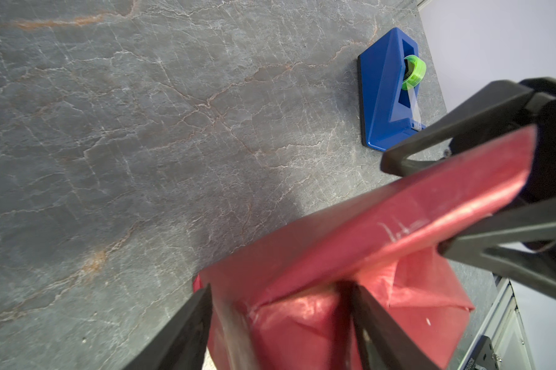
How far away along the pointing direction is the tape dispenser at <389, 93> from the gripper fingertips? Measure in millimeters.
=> 250
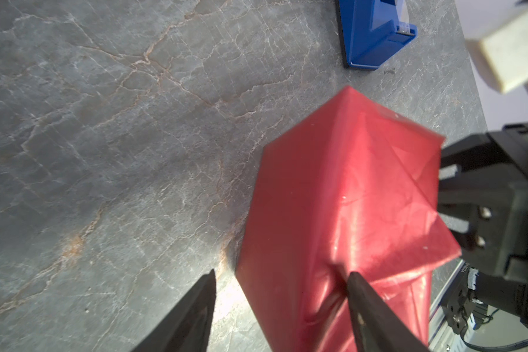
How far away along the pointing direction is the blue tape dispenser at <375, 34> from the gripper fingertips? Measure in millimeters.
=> 208
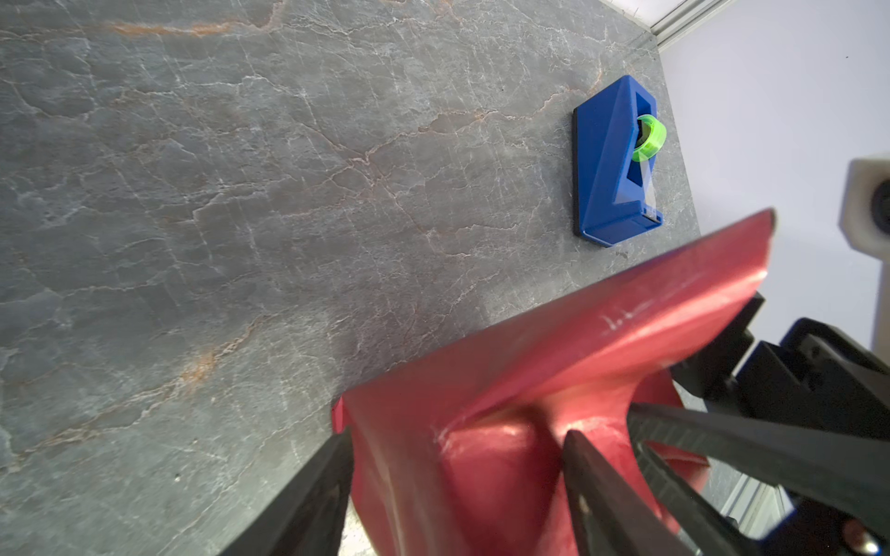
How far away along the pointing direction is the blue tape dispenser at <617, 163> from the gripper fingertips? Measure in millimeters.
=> 265
